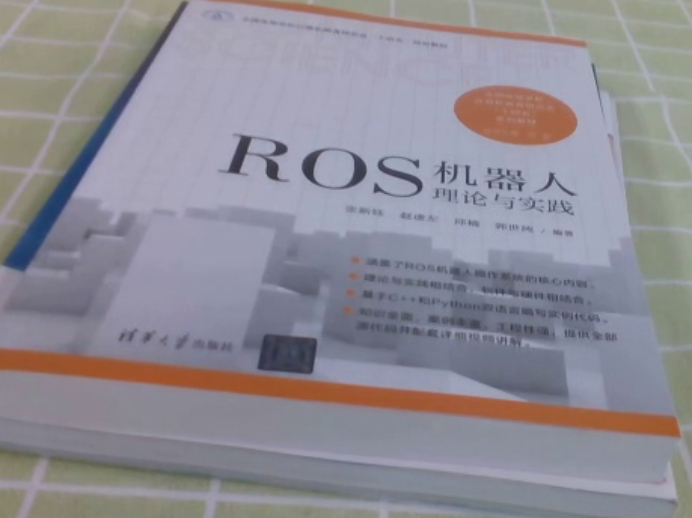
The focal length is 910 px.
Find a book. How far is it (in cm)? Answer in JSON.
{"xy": [335, 241], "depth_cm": 31.2}
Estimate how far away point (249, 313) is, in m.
0.28
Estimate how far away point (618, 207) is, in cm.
34.2
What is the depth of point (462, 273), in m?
0.30
